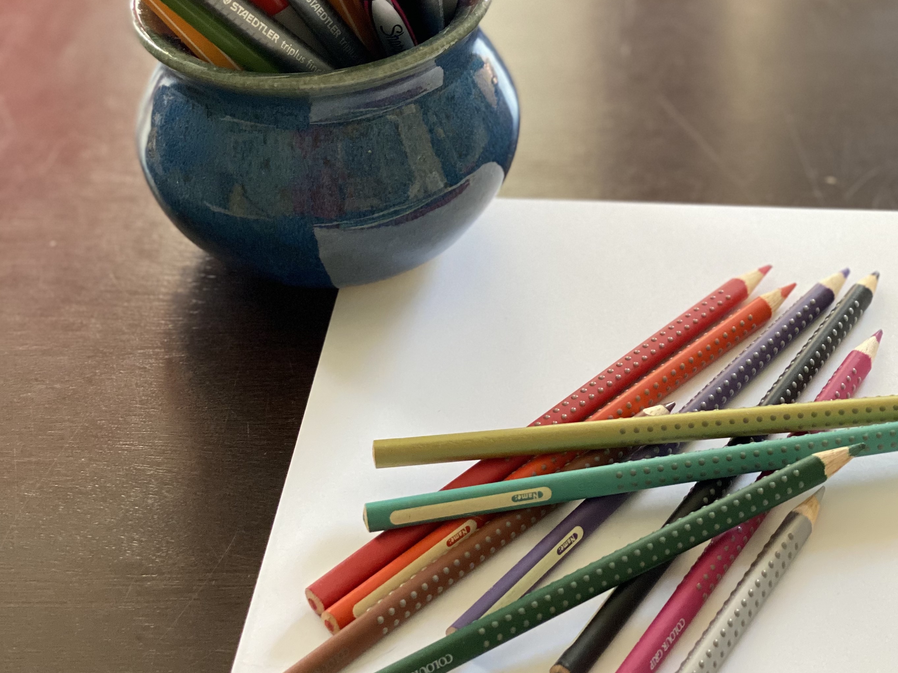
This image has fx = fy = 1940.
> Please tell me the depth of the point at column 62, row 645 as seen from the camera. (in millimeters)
487
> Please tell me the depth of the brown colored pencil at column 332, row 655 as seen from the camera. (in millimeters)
467
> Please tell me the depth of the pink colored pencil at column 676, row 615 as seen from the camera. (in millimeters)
473
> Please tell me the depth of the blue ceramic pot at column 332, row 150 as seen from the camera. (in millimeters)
535
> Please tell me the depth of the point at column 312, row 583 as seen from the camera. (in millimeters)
490
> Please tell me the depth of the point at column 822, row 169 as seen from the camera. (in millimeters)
656
